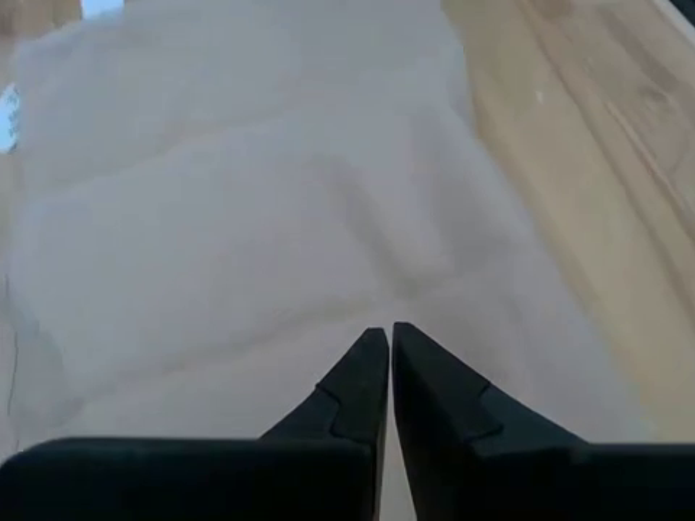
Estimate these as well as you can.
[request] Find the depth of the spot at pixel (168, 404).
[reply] 0.181m.
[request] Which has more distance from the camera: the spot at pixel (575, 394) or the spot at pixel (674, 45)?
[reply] The spot at pixel (674, 45).
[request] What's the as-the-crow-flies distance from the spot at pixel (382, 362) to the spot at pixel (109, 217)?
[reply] 0.190m.
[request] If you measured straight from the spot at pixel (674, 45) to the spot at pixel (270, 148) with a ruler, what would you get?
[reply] 0.188m.
